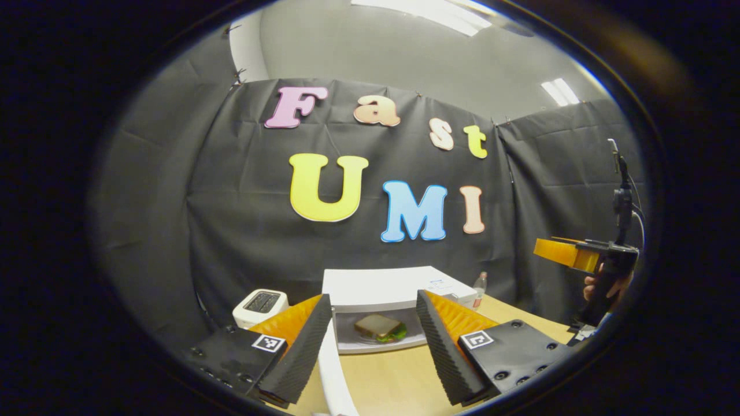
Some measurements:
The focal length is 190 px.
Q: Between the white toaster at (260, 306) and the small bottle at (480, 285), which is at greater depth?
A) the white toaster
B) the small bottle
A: B)
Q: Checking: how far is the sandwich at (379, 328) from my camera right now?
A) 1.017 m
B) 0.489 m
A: B)
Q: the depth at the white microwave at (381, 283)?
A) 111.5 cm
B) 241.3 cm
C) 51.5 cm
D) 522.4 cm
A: C)
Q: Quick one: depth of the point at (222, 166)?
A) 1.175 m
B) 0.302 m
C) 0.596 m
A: C)
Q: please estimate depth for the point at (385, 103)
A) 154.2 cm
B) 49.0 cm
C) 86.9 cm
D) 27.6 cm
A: C)
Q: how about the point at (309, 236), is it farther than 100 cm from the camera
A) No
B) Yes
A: A)
